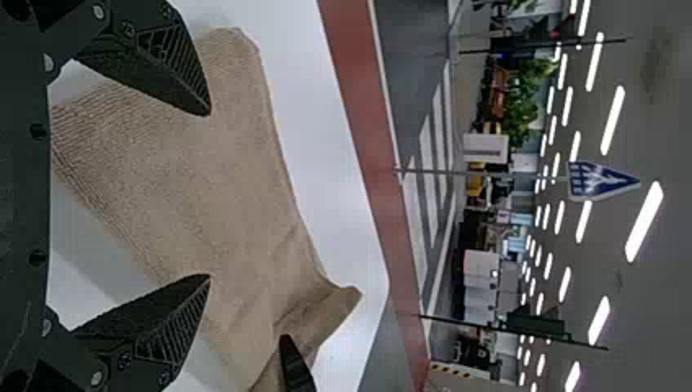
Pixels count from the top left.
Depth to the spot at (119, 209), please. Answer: About 21.7 centimetres
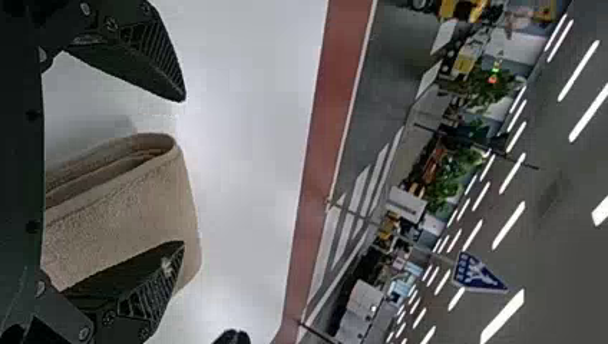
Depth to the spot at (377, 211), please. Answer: About 742.3 centimetres
